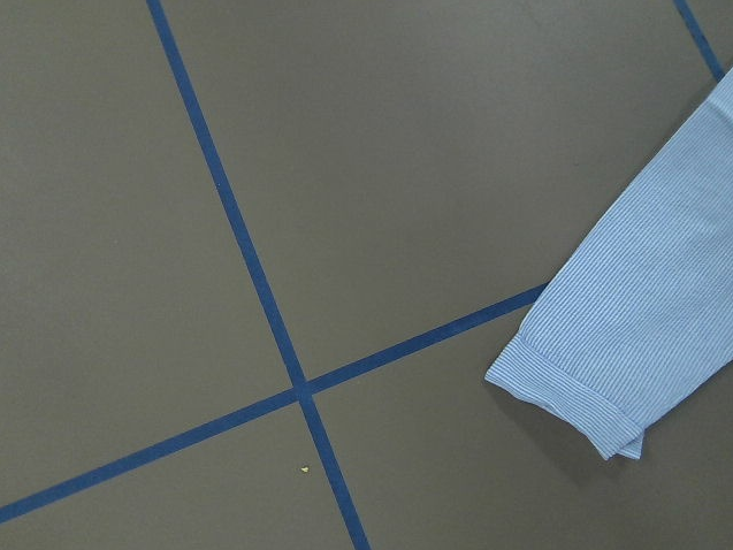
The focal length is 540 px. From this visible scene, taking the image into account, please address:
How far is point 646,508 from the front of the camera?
373 millimetres

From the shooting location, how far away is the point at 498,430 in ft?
1.24

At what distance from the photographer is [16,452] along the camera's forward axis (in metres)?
0.36

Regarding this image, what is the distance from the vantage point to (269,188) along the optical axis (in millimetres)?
399

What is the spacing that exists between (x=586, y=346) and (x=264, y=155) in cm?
27.5

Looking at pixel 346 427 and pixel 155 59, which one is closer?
pixel 346 427

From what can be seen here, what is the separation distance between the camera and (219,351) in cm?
37.8

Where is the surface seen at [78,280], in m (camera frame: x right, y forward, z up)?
(-0.205, 0.382, -0.004)

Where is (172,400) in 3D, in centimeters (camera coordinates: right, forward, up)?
(-13.5, 37.2, -8.8)

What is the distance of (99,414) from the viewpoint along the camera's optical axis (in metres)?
0.37

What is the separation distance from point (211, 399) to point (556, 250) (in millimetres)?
273

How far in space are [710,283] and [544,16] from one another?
0.24 meters

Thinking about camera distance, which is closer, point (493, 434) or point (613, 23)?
point (493, 434)

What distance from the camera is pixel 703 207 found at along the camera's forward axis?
409 mm

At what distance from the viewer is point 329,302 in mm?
387

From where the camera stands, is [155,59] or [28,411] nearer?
[28,411]

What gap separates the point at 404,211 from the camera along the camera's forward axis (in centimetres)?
40.0

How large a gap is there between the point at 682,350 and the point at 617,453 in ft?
0.29

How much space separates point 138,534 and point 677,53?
0.54 meters

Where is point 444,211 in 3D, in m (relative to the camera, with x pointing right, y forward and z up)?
(0.059, 0.401, 0.048)

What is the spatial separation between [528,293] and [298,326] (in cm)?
17.0
